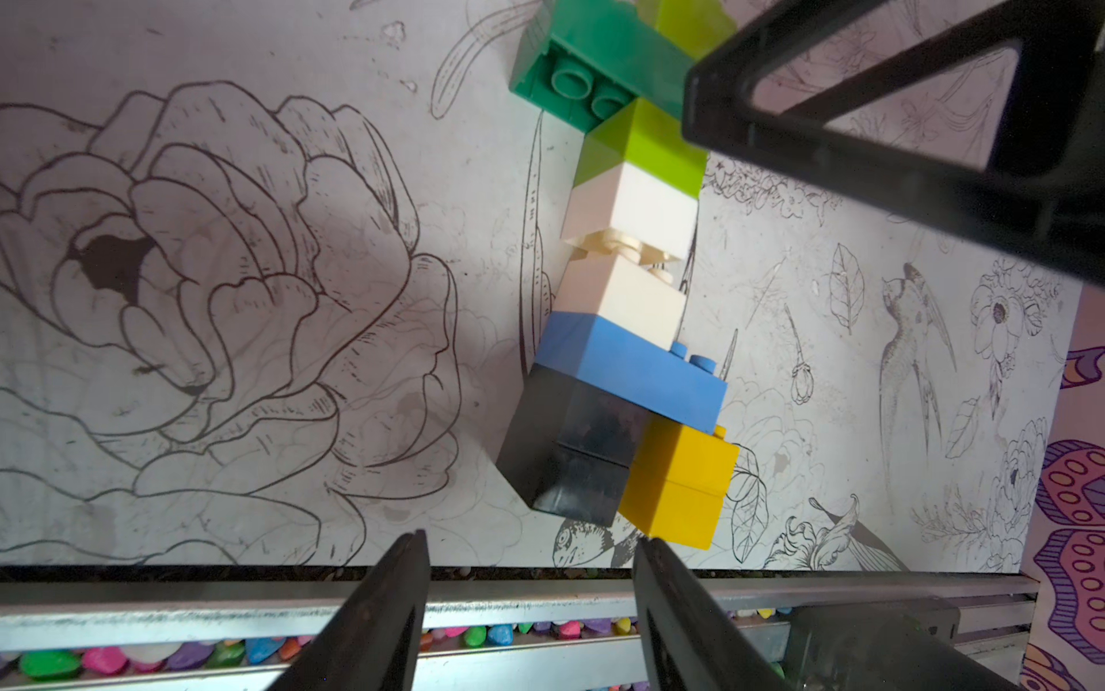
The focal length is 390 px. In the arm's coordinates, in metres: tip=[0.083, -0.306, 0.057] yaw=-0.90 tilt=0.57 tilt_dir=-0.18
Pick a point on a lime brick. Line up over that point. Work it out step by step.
Lime brick: at (639, 137)
Going straight down, the gripper lands at: (475, 475)
Error right in the image ≈ 0.044 m
Error up in the image ≈ 0.104 m
Image right, in the arm's axes = (cos(yaw), sin(yaw)) = (cos(-0.90), sin(-0.90)) = (0.622, -0.783)
Image up, in the arm's axes = (-sin(yaw), cos(yaw)) = (0.783, 0.622)
Move = error right × image right + error up × image up = 0.044 × (0.622, -0.783) + 0.104 × (0.783, 0.622) = (0.109, 0.030) m
New position = tip + move = (0.083, -0.306) + (0.109, 0.030) = (0.192, -0.276) m
Length of the move = √(0.109² + 0.030²) = 0.113 m
Already lined up (within 0.02 m)? 0.113 ≥ 0.02, so no
